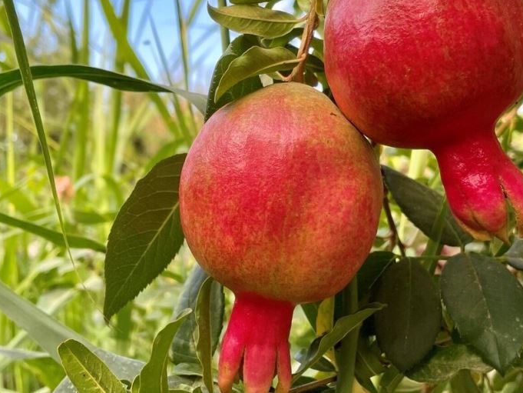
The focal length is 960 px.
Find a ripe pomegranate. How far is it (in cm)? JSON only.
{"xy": [438, 69], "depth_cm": 30.6}
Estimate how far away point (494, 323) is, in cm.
36.8
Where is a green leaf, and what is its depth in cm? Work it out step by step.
Position in the image: (143, 235)
Edges: (109, 317), (175, 155)
Apparent size = √((175 - 109)² + (317 - 155)²) = 175 px
Actual size ≈ 7.3 cm
Distance = focal length × actual size / apparent size = 960 × 7.3 / 175 = 40.0 cm
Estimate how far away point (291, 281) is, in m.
0.316
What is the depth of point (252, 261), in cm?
31.4
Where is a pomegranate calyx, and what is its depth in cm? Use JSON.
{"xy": [488, 188], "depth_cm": 32.2}
